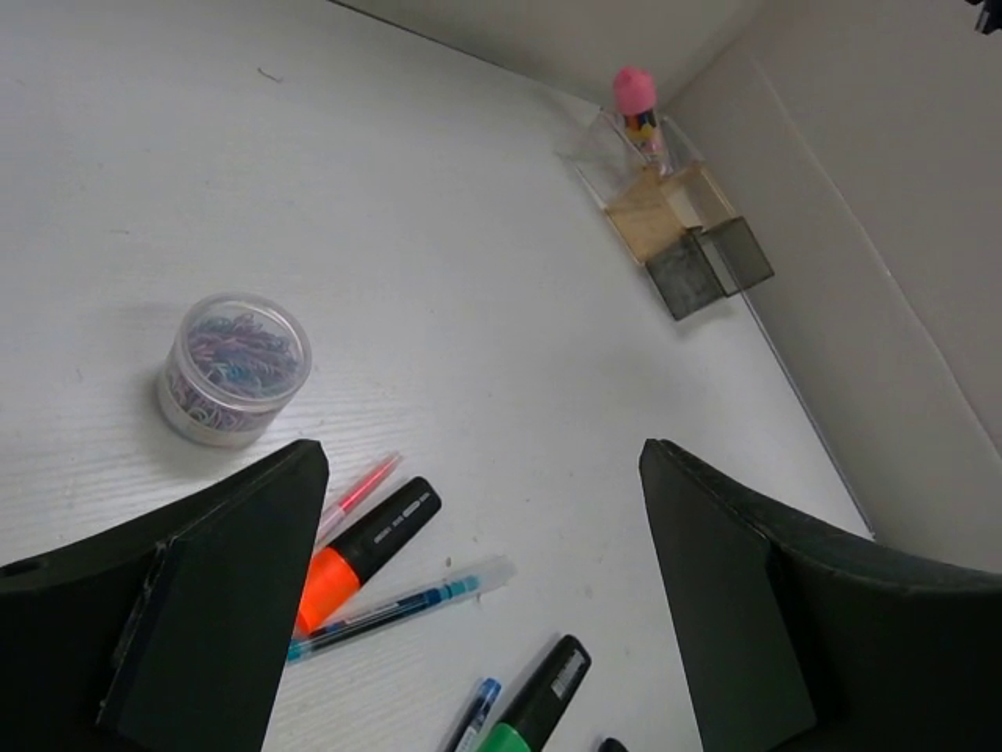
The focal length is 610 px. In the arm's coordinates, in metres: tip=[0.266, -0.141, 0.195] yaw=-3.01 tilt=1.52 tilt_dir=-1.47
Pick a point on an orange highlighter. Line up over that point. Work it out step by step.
Orange highlighter: at (368, 549)
Where the gripper would land: (247, 617)
Gap right in the picture ≈ 0.045 m
Gap up in the picture ≈ 0.036 m
Picture right, in the arm's axes = (cos(yaw), sin(yaw)) = (cos(-3.01), sin(-3.01)) = (-0.991, -0.131)
Picture up, in the arm's axes = (-sin(yaw), cos(yaw)) = (0.131, -0.991)
Move = gap right * picture right + gap up * picture up = 0.045 * (-0.991, -0.131) + 0.036 * (0.131, -0.991) = (-0.040, -0.042) m
Target = tip + move = (0.266, -0.141) + (-0.040, -0.042) = (0.226, -0.183) m
Distance to move = sqrt((-0.040)^2 + (-0.042)^2) = 0.058 m
Lined up to begin with (within 0.02 m)? 0.058 >= 0.02, so no
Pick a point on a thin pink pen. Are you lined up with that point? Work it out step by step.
Thin pink pen: at (357, 494)
Where the gripper would land: (247, 617)
Gap right in the picture ≈ 0.038 m
Gap up in the picture ≈ 0.067 m
Picture right, in the arm's axes = (cos(yaw), sin(yaw)) = (cos(-3.01), sin(-3.01)) = (-0.991, -0.131)
Picture up, in the arm's axes = (-sin(yaw), cos(yaw)) = (0.131, -0.991)
Move = gap right * picture right + gap up * picture up = 0.038 * (-0.991, -0.131) + 0.067 * (0.131, -0.991) = (-0.029, -0.071) m
Target = tip + move = (0.266, -0.141) + (-0.029, -0.071) = (0.237, -0.212) m
Distance to move = sqrt((-0.029)^2 + (-0.071)^2) = 0.077 m
Lined up (within 0.02 m)? 0.077 >= 0.02, so no
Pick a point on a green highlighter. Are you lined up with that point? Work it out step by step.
Green highlighter: at (540, 702)
Where the gripper would land: (247, 617)
Gap right in the picture ≈ 0.155 m
Gap up in the picture ≈ -0.024 m
Picture right, in the arm's axes = (cos(yaw), sin(yaw)) = (cos(-3.01), sin(-3.01)) = (-0.991, -0.131)
Picture up, in the arm's axes = (-sin(yaw), cos(yaw)) = (0.131, -0.991)
Move = gap right * picture right + gap up * picture up = 0.155 * (-0.991, -0.131) + (-0.024) * (0.131, -0.991) = (-0.157, 0.003) m
Target = tip + move = (0.266, -0.141) + (-0.157, 0.003) = (0.109, -0.138) m
Distance to move = sqrt((-0.157)^2 + 0.003^2) = 0.157 m
Lined up (within 0.02 m)? 0.157 >= 0.02, so no
